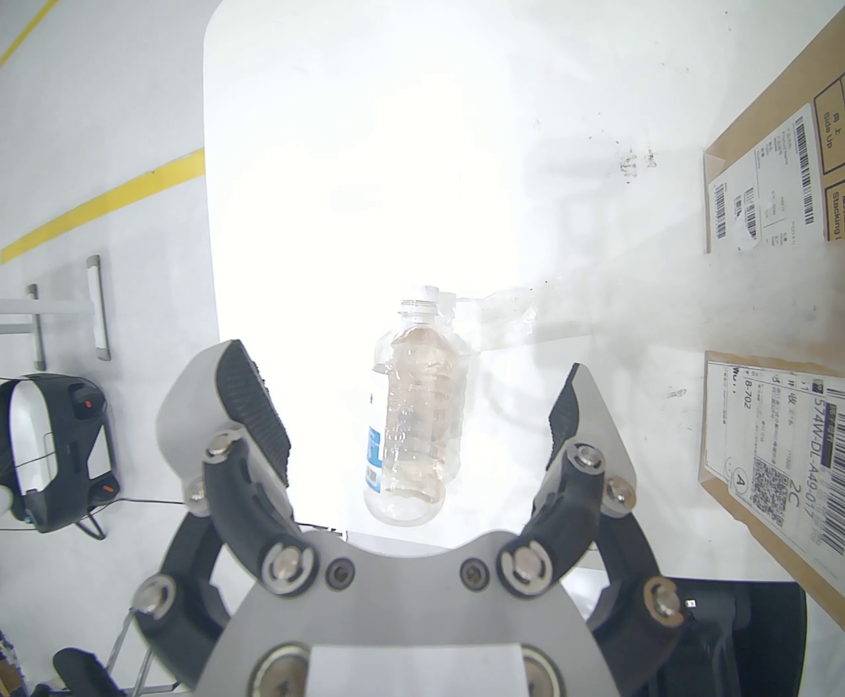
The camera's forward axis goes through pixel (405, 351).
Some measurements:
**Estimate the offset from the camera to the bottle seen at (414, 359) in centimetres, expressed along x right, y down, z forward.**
0.4, 0.6, 28.0

